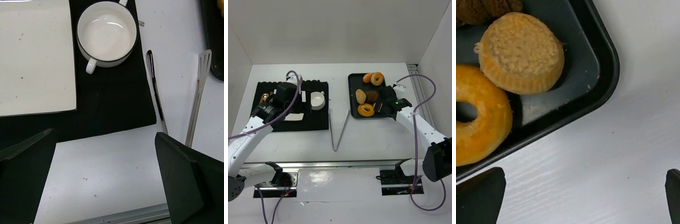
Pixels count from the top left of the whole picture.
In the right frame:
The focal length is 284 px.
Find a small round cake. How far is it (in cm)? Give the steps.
Position in the image: (520, 53)
Edge pixels: (487, 27), (554, 83)
Apparent span = √((554 − 487)² + (83 − 27)²) = 87 px
Physical span ≈ 6.4 cm
Depth = focal length × physical span ÷ apparent span = 284 × 6.4 ÷ 87 = 20.9 cm
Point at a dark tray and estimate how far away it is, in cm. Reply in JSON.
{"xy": [603, 76], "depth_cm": 24.9}
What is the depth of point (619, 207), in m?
0.276
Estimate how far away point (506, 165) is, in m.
0.269
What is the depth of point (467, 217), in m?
0.110
